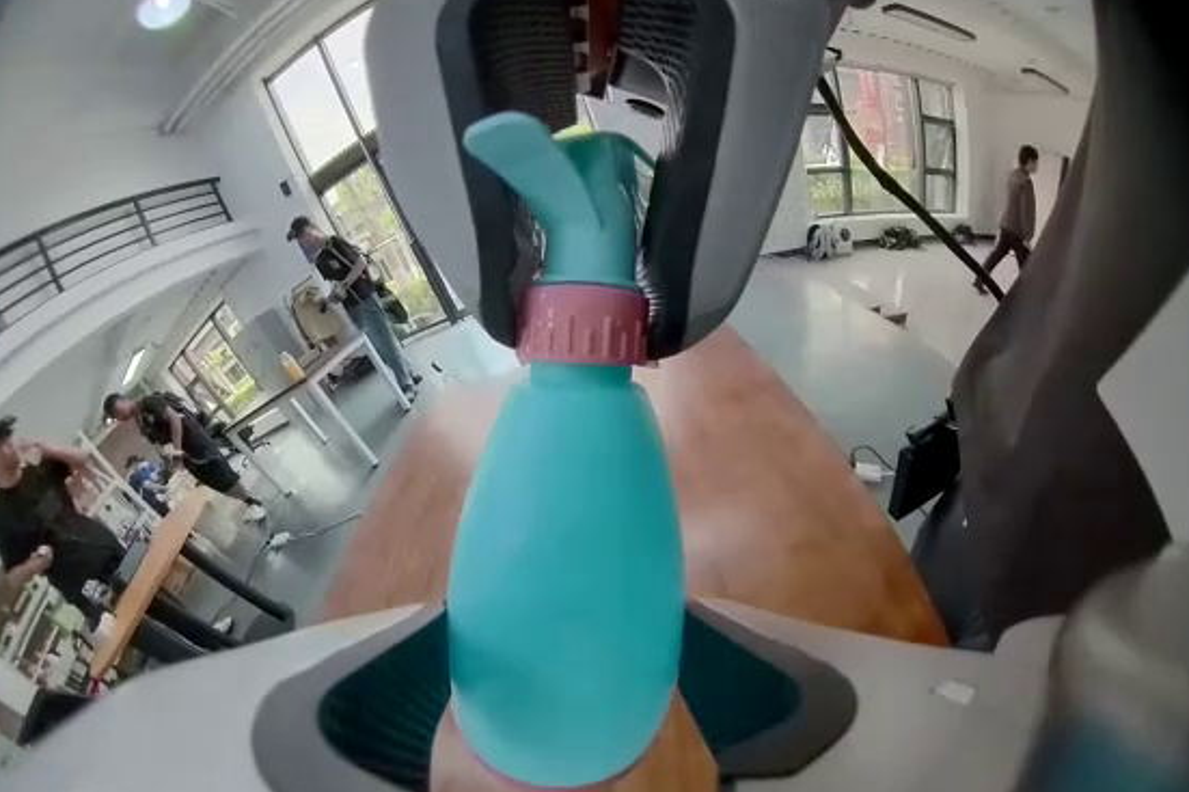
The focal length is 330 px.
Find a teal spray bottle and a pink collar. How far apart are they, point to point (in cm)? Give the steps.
Teal spray bottle: pixel (562, 547), depth ≈ 6.3 cm
Pink collar: pixel (581, 326), depth ≈ 6.2 cm
Offset across the image ≈ 4.4 cm
Depth offset = 6.3 − 6.2 = 0.1 cm
Distance = √(offset across the image² + depth offset²) = √(4.4² + 0.1²) = 4.4 cm
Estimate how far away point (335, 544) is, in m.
1.57
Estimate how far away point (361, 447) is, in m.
1.93
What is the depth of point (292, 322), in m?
3.67
